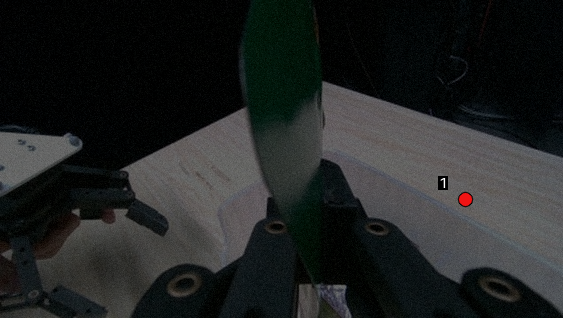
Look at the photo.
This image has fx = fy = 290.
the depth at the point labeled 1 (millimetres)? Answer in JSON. {"value_mm": 326}
